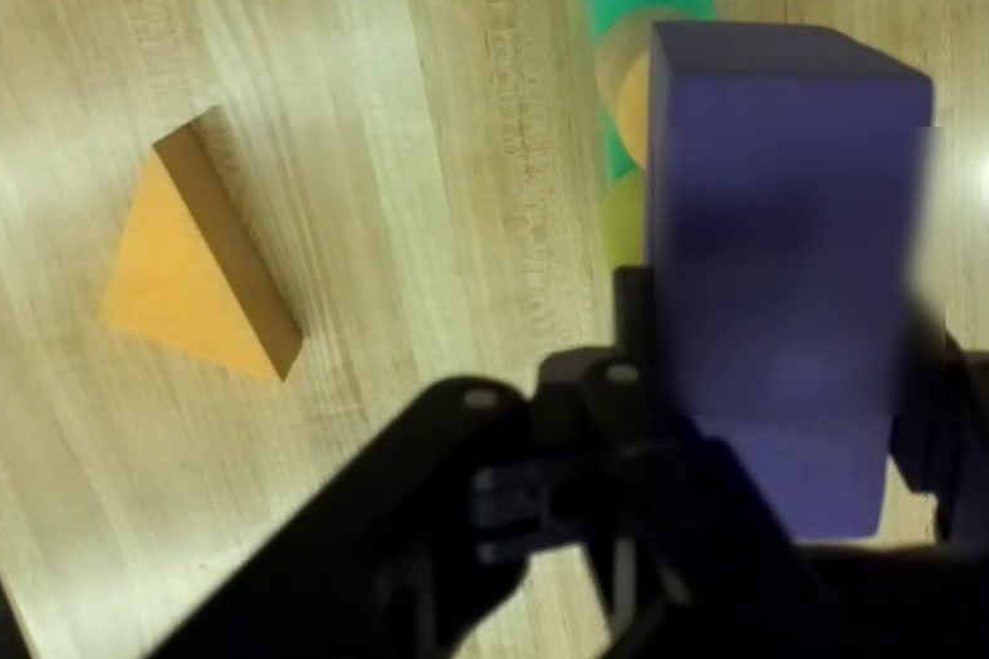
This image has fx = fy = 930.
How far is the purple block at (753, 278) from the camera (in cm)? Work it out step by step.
Actual span: about 3.8 cm
Endpoints: (656, 275), (904, 285)
Span in pixels = sqrt((904 - 656)^2 + (285 - 275)^2) = 248 px
Depth = focal length * actual span / span in pixels = 930 * 3.8 / 248 = 14.2 cm
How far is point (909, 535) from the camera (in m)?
0.458
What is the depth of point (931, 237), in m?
0.409
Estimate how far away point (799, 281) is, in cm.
14.2
